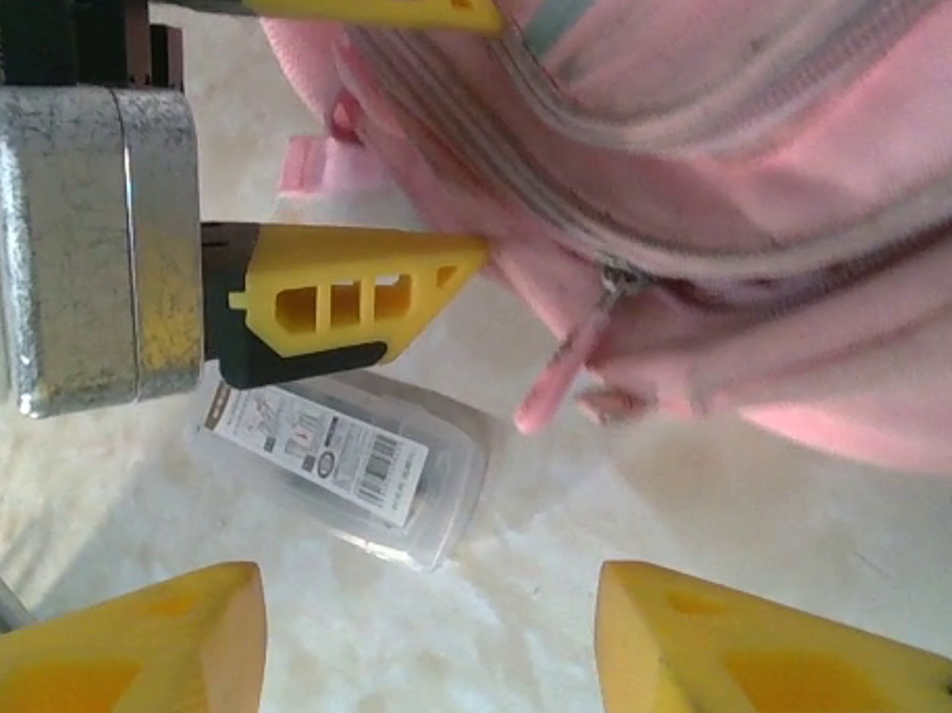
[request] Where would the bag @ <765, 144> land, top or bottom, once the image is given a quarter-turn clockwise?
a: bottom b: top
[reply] a: bottom
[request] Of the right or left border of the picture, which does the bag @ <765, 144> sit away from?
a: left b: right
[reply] a: left
